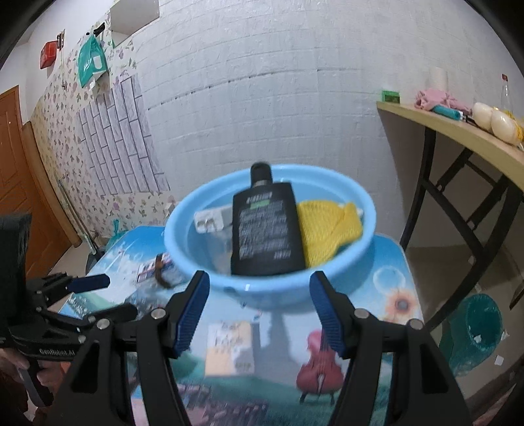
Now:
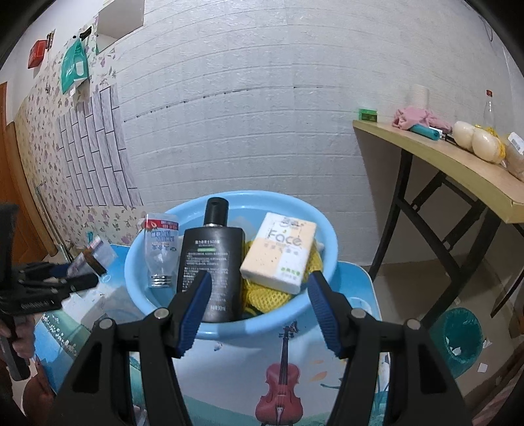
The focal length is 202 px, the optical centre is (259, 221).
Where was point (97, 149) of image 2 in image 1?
[120, 138]
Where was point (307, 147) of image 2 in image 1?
[333, 128]
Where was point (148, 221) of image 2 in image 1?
moved
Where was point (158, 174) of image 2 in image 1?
[185, 159]
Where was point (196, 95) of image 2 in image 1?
[220, 80]
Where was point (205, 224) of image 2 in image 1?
[253, 185]
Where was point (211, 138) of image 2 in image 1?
[237, 121]
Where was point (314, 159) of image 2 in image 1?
[340, 140]
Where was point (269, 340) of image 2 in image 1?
[310, 307]
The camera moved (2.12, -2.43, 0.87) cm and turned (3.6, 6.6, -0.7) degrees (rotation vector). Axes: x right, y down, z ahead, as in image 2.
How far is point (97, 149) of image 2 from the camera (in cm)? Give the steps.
Match in image 1: (120, 138)
Lens distortion: too large to triangulate
Estimated depth ≈ 69.5 cm
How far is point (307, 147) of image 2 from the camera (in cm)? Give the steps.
Match in image 1: (333, 128)
Lens distortion: too large to triangulate
Estimated depth ≈ 63.4 cm
